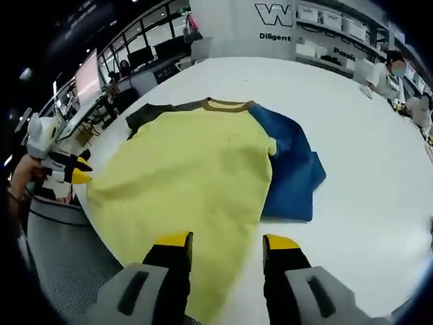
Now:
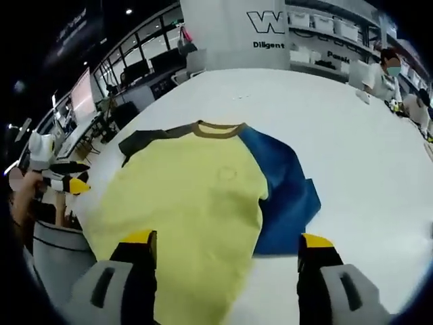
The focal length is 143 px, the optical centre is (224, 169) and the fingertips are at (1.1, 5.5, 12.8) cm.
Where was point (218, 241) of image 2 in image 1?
[225, 201]
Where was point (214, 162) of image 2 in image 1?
[224, 131]
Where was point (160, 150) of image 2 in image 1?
[170, 121]
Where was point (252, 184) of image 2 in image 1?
[262, 149]
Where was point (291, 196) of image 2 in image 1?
[298, 162]
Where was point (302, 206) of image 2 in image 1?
[308, 172]
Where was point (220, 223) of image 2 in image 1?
[228, 184]
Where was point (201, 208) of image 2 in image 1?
[210, 171]
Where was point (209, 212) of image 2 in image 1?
[217, 175]
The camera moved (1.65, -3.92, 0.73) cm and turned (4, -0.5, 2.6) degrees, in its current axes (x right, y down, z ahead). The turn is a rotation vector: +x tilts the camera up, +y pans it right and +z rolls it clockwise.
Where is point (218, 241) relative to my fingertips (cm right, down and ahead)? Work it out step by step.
Match in image 1: (225, 201)
Lens distortion: too large to triangulate
Depth by eye ≈ 16.6 cm
Right of the camera ≈ -0.8 cm
Down from the camera ≈ 9.2 cm
From the fingertips = (right, down, depth) - fingertips = (-0.8, 9.2, 16.6) - (1.1, 5.5, 12.8) = (-1.9, 3.7, 3.8) cm
Between the fingers? no
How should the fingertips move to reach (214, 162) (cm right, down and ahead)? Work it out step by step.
Match in image 1: (224, 131)
Lens distortion: small
Corrected for the turn = (224, 131) rotated by (-4, 0.5, -2.6) degrees = (224, 142)
Parallax in y = 142 - 162 = -20 px
Pixels from centre = 142 - 169 = -27 px
Depth = (focal length · move down - pixels from centre · move ahead) / parallax = (143 · (-3.92) - (-27) · 0.73) / (-20) = (-560.56 - (-19.71)) / (-20) = -540.85 / (-20) = 27.0 cm
Right of the camera = (x - centre x) · depth / focal length = (214 - 224) · 27.0 / 143 = -1.9 cm
Down from the camera = (y - centre y) · depth / focal length = (162 - 169) · 27.0 / 143 = -1.3 cm
From the fingertips = (right, down, depth) - fingertips = (-1.9, -1.3, 27.0) - (1.1, 5.5, 12.8) = (-3.0, -6.8, 14.2) cm
Between the fingers? no
